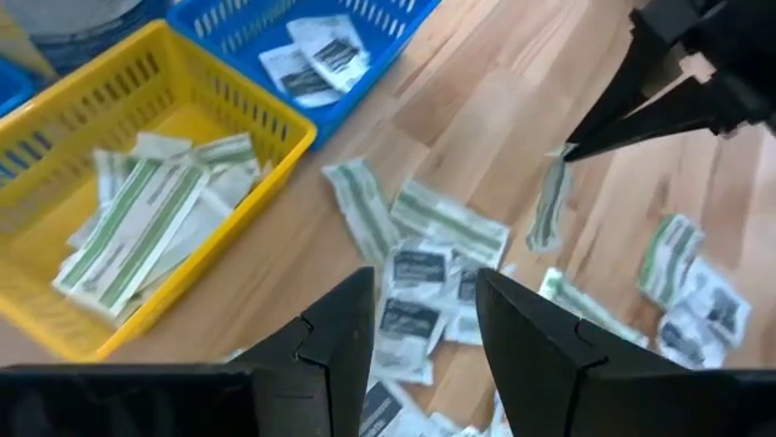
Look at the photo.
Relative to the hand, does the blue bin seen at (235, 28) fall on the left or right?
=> left
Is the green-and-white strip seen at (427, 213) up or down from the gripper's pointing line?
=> down
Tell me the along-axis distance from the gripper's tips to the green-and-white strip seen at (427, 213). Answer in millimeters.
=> 165 mm
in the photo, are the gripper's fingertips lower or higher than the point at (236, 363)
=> higher
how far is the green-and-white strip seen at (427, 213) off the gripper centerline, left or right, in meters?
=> right: 0.015 m
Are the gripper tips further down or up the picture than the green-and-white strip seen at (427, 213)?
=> down
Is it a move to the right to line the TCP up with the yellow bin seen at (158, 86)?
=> no
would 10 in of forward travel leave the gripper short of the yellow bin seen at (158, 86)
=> no
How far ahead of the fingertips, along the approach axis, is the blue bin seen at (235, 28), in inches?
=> 7.8 in
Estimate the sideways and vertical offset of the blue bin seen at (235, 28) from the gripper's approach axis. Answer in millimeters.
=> left: 117 mm and up: 88 mm
